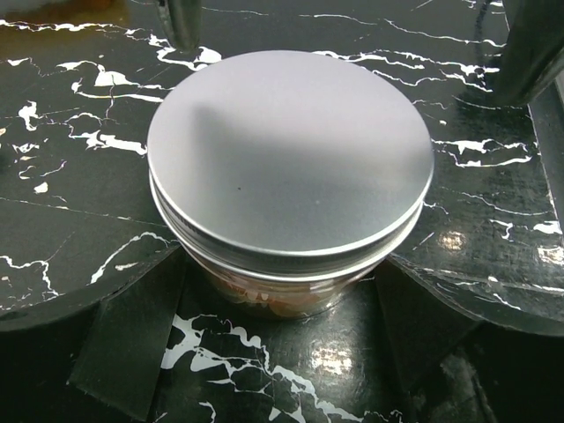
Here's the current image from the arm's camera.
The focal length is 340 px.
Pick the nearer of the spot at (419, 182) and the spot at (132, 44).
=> The spot at (419, 182).
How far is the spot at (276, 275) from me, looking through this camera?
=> 3.4 inches.
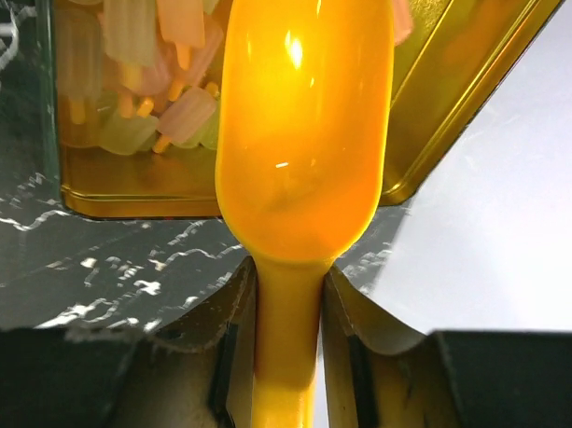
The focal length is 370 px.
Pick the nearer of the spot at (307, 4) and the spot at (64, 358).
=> The spot at (64, 358).
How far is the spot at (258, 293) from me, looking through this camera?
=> 4.6 inches.
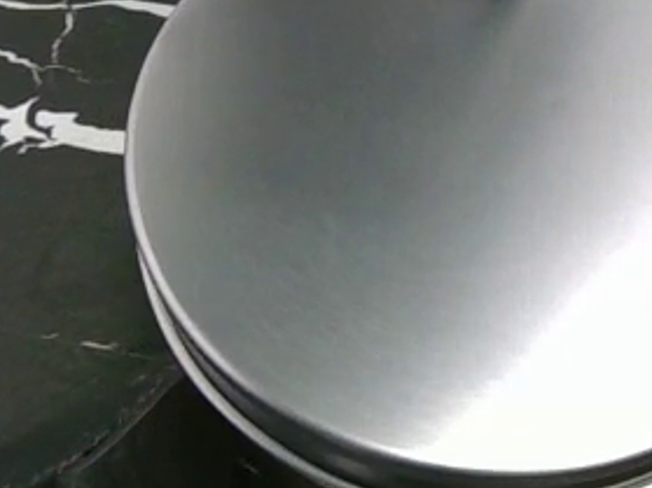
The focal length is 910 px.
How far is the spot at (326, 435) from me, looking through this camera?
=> 3.4 inches.
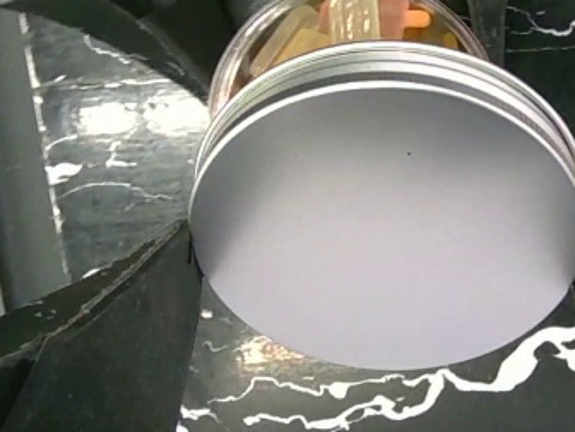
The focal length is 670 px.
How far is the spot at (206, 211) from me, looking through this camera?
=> 5.5 inches.
